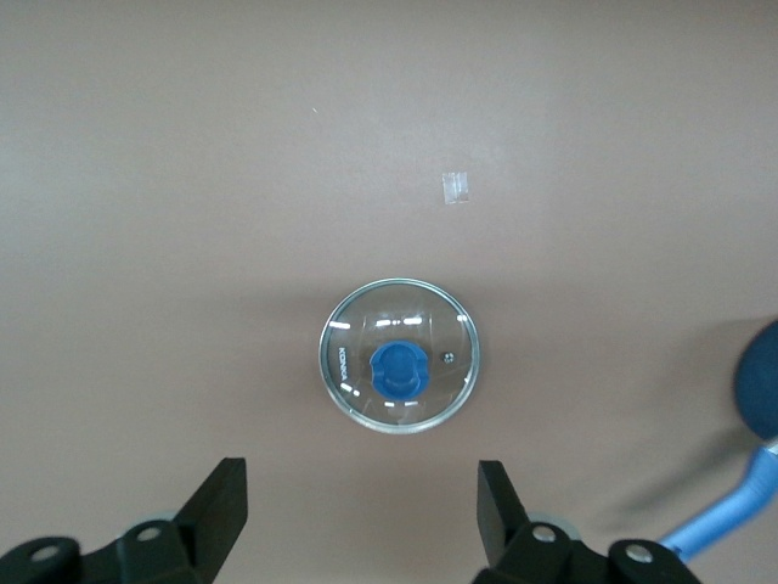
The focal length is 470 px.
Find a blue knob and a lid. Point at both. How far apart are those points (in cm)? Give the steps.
Blue knob: pixel (401, 376), depth ≈ 45.6 cm
Lid: pixel (398, 347), depth ≈ 45.1 cm
Offset across the image ≈ 2.9 cm
Depth offset = 45.6 − 45.1 = 0.5 cm
Total distance = √(offset across the image² + depth offset²) = √(2.9² + 0.5²) = 2.9 cm
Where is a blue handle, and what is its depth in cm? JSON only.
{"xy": [736, 507], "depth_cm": 43.1}
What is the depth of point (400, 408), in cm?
51.5
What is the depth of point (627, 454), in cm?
52.0
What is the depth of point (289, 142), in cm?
47.1
